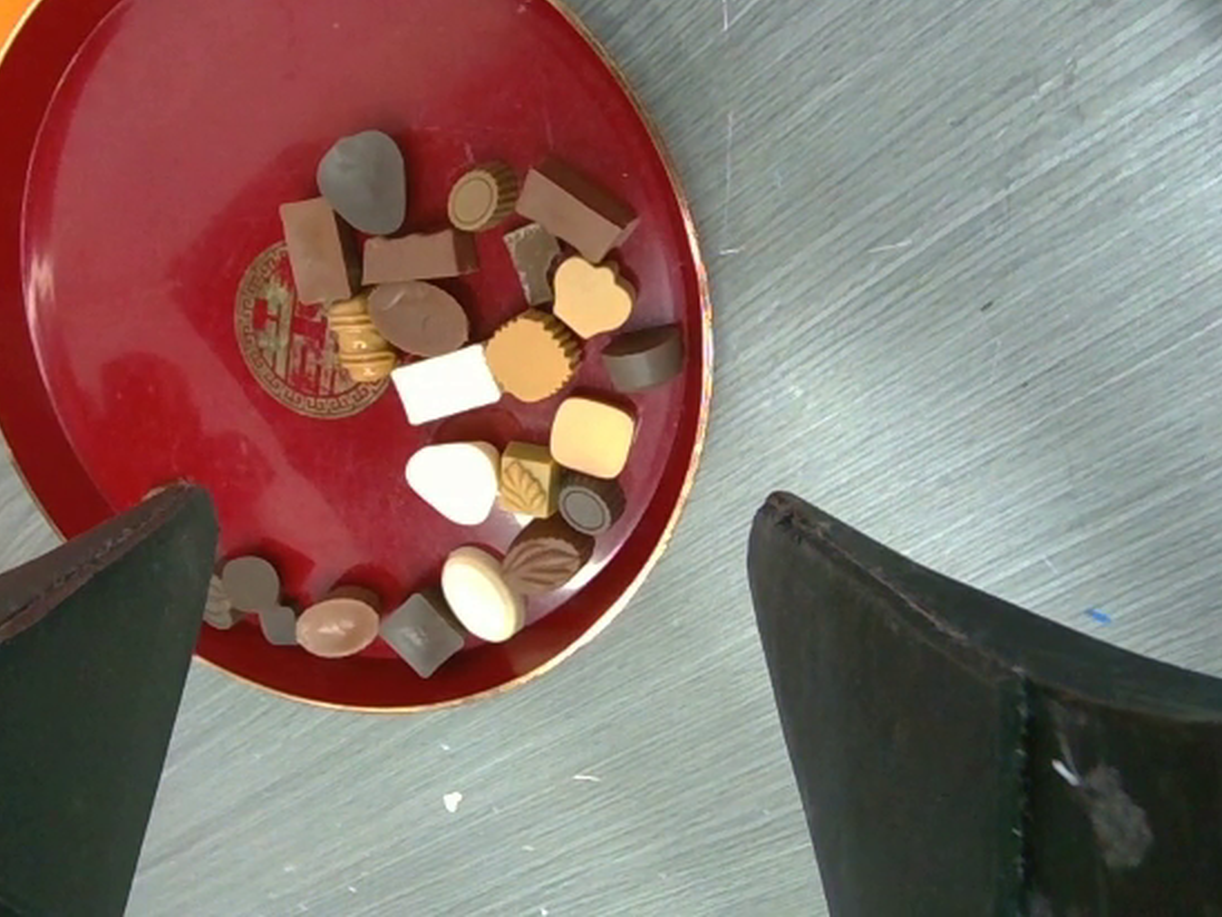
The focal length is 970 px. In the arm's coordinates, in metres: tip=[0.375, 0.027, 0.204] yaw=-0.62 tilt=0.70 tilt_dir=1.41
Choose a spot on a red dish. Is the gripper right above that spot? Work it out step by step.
Red dish: pixel (284, 14)
Spot straight below the gripper: (675, 315)
Error right in the picture ≈ -0.141 m
Error up in the picture ≈ 0.097 m
Picture right, in the arm's axes = (cos(yaw), sin(yaw)) = (cos(-0.62), sin(-0.62)) = (0.814, -0.581)
Picture up, in the arm's axes = (-sin(yaw), cos(yaw)) = (0.581, 0.814)
Move = error right · picture right + error up · picture up = -0.141 · (0.814, -0.581) + 0.097 · (0.581, 0.814) = (-0.058, 0.161) m
New position = tip + move = (0.375, 0.027) + (-0.058, 0.161) = (0.317, 0.188) m
Length of the move = √((-0.058)² + 0.161²) = 0.171 m
Lined up (within 0.02 m)? 0.171 ≥ 0.02, so no
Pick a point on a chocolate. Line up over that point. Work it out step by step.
Chocolate: pixel (415, 313)
Spot straight below the gripper: (675, 315)
Error right in the picture ≈ -0.086 m
Error up in the picture ≈ -0.003 m
Picture right, in the arm's axes = (cos(yaw), sin(yaw)) = (cos(-0.62), sin(-0.62)) = (0.814, -0.581)
Picture up, in the arm's axes = (-sin(yaw), cos(yaw)) = (0.581, 0.814)
Move = error right · picture right + error up · picture up = -0.086 · (0.814, -0.581) + (-0.003) · (0.581, 0.814) = (-0.072, 0.048) m
New position = tip + move = (0.375, 0.027) + (-0.072, 0.048) = (0.303, 0.075) m
Length of the move = √((-0.072)² + 0.048²) = 0.087 m
Already lined up (within 0.02 m)? 0.087 ≥ 0.02, so no
